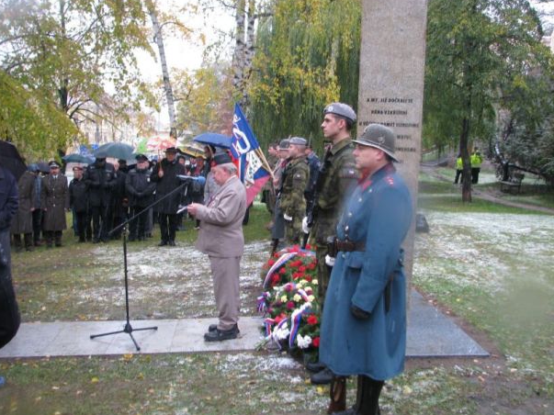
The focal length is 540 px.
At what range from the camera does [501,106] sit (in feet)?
69.5

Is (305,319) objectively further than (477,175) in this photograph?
No

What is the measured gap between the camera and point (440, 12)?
1941 cm

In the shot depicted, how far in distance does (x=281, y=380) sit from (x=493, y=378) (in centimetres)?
186

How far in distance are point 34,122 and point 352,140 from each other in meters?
7.46

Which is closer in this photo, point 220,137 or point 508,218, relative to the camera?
point 220,137

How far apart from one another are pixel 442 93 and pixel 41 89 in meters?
15.6

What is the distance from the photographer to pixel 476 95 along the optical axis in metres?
19.8

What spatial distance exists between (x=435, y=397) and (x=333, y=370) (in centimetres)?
131

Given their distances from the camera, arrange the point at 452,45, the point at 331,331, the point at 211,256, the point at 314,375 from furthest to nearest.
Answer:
the point at 452,45, the point at 211,256, the point at 314,375, the point at 331,331

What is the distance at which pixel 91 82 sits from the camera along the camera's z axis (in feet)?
35.0

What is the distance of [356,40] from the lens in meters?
16.7

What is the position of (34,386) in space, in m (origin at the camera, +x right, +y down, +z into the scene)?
(-2.08, 1.54, 4.65)

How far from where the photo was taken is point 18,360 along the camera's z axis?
5.27 m

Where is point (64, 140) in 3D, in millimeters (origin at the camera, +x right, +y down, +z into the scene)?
(-4114, -1291, 10521)

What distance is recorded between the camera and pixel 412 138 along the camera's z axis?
509 centimetres

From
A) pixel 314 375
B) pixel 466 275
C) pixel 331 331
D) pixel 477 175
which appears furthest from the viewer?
pixel 477 175

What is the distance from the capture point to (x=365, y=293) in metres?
3.36

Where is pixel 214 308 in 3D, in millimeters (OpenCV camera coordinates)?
(-807, 1311, 7014)

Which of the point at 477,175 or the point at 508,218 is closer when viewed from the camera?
the point at 508,218

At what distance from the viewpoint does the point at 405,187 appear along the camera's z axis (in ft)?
11.5

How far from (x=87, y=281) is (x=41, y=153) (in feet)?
11.7

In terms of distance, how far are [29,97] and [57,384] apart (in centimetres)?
647
